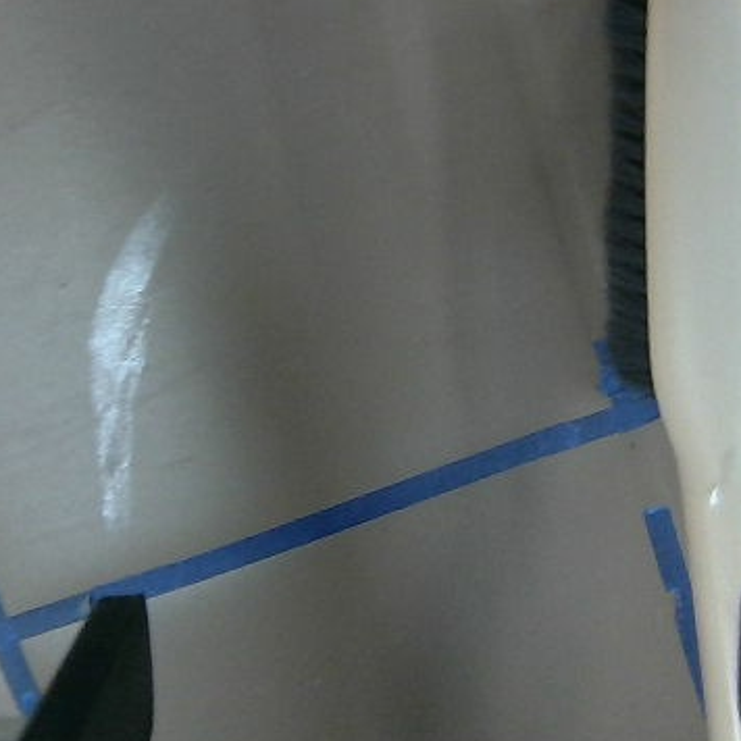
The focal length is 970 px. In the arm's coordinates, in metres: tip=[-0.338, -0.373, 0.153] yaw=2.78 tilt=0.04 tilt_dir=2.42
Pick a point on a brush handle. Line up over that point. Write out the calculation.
Brush handle: at (712, 48)
Spot straight below the gripper: (384, 378)
Gap right in the image ≈ 0.091 m
Gap up in the image ≈ 0.102 m
Image right, in the arm's axes = (cos(yaw), sin(yaw)) = (cos(2.78), sin(2.78)) = (-0.935, 0.354)
Image up, in the arm's axes = (-sin(yaw), cos(yaw)) = (-0.354, -0.935)
Move = gap right × image right + gap up × image up = 0.091 × (-0.935, 0.354) + 0.102 × (-0.354, -0.935) = (-0.121, -0.063) m
Target = tip + move = (-0.338, -0.373) + (-0.121, -0.063) = (-0.459, -0.436) m
Distance to move = √((-0.121)² + (-0.063)²) = 0.136 m
Already lined up (within 0.02 m)? 0.136 ≥ 0.02, so no
